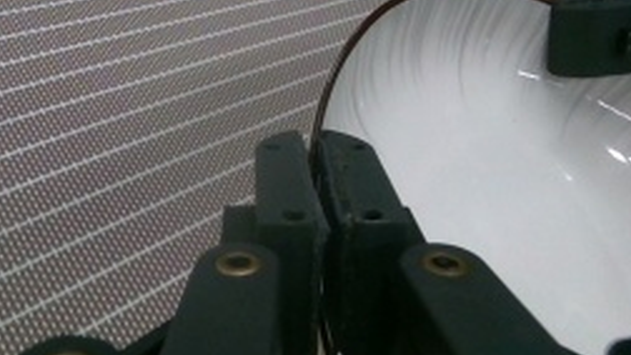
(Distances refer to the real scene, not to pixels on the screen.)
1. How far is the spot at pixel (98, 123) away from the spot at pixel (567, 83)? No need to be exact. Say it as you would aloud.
seven inches
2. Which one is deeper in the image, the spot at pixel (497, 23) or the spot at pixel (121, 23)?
the spot at pixel (121, 23)
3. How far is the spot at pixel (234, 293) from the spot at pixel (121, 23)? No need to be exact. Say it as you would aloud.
seven inches
